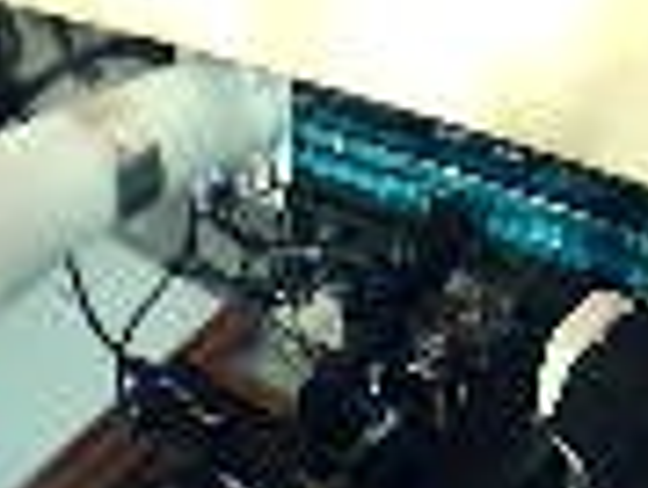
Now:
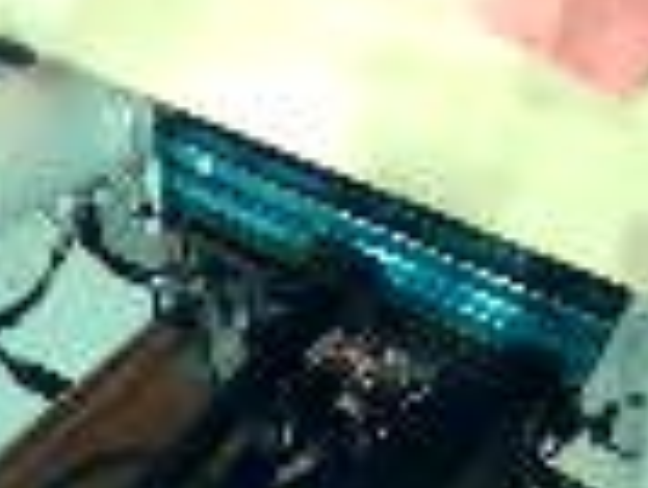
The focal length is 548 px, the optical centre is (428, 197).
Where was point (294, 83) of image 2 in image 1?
[443, 63]
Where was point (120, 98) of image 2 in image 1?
[262, 80]
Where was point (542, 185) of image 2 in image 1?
[625, 125]
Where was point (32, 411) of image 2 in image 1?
[91, 410]
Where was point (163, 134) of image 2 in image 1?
[296, 116]
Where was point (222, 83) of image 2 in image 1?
[380, 65]
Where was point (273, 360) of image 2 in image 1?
[412, 280]
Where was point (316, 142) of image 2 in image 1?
[458, 105]
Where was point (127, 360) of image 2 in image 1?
[180, 361]
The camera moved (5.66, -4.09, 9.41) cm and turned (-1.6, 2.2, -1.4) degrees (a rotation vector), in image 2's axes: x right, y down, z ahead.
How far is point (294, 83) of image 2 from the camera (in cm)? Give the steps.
Same point in image 1: (443, 63)
Lens distortion: small
Without the rotation = (443, 63) rotated by (1.6, -2.2, 1.4) degrees = (425, 47)
Parallax in x = 425 - 294 = 131 px
Pixels from centre = 425 - 428 = -3 px
Depth = (focal length × move right - pixels from centre × move ahead) / parallax = (548 × 5.66 - (-3) × 9.41) / 131 = (3101.68 - (-28.23)) / 131 = 3129.91 / 131 = 23.9 cm
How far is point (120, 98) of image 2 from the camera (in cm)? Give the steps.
Same point in image 1: (262, 80)
Lens distortion: too large to triangulate
Estimated depth ≈ 34.0 cm
